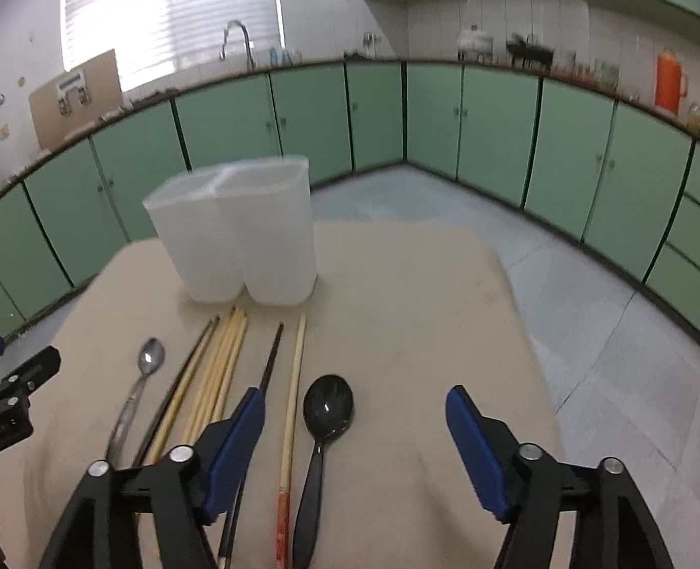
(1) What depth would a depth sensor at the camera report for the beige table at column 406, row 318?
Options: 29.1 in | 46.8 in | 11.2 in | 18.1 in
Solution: 11.2 in
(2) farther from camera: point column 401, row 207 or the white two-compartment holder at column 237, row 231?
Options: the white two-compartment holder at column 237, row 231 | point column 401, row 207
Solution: point column 401, row 207
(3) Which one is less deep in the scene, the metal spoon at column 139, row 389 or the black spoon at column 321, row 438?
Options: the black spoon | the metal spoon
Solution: the black spoon
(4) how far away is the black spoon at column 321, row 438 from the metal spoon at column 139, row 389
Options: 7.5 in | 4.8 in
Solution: 7.5 in
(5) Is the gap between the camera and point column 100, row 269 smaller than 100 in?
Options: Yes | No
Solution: Yes
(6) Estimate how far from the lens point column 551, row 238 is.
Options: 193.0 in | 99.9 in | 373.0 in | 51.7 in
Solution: 51.7 in
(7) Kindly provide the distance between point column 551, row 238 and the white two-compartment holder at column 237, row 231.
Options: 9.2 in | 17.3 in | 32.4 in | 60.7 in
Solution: 60.7 in
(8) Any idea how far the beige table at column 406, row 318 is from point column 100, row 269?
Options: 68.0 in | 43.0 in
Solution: 68.0 in
